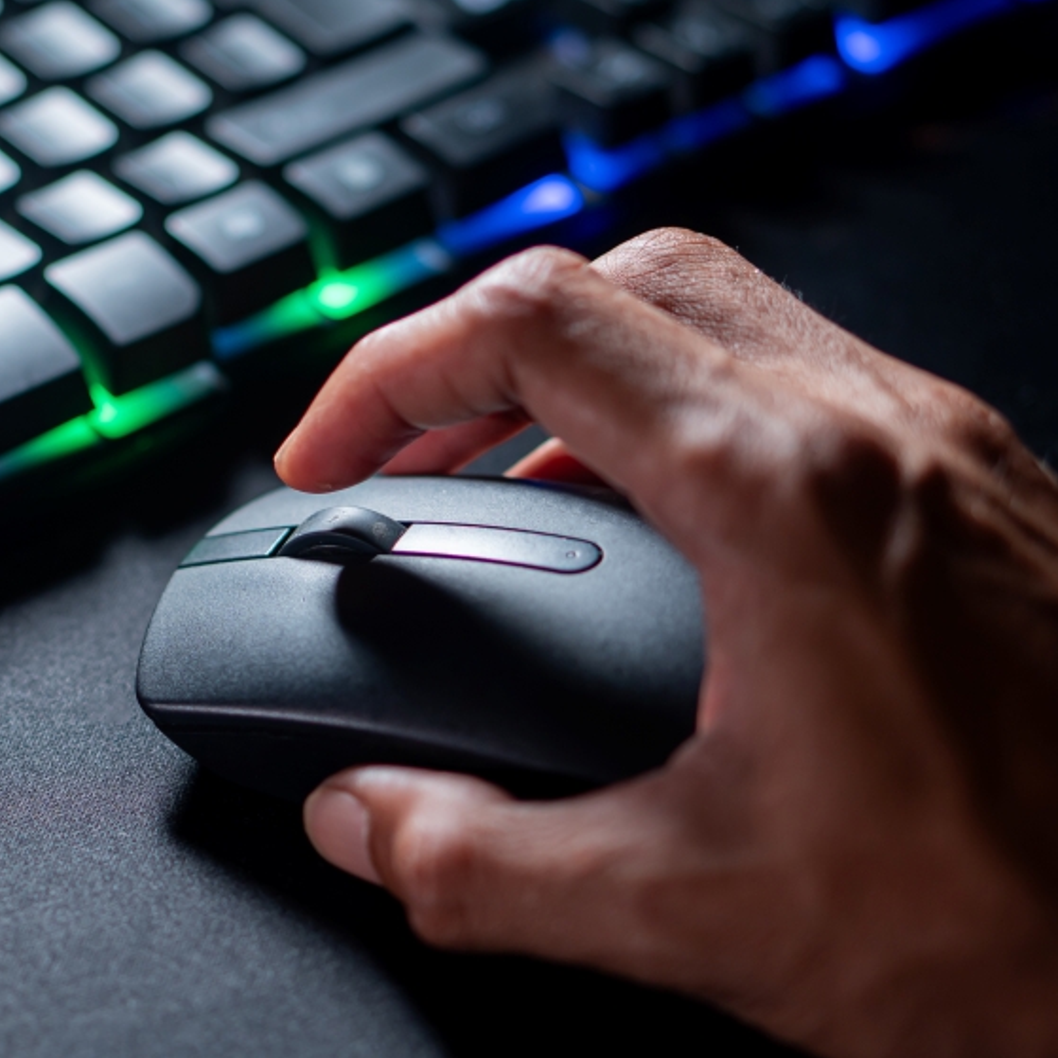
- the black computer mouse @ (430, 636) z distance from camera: 12in.
